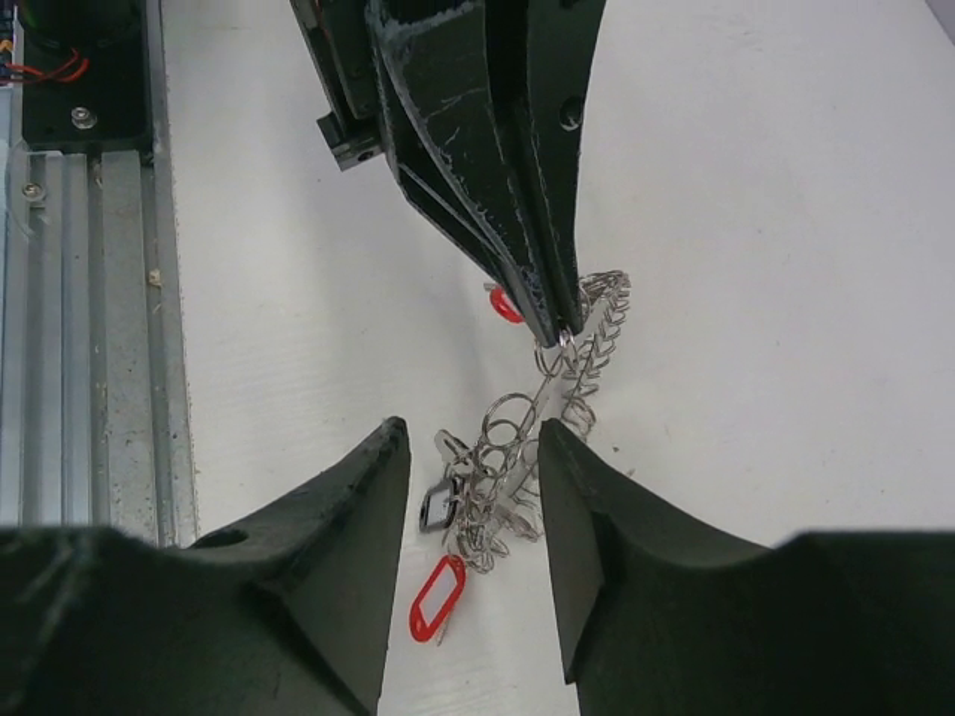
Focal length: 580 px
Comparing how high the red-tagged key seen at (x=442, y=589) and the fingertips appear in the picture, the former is lower.
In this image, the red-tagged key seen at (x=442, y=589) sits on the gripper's left.
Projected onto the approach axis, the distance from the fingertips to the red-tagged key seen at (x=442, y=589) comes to 1.8cm.
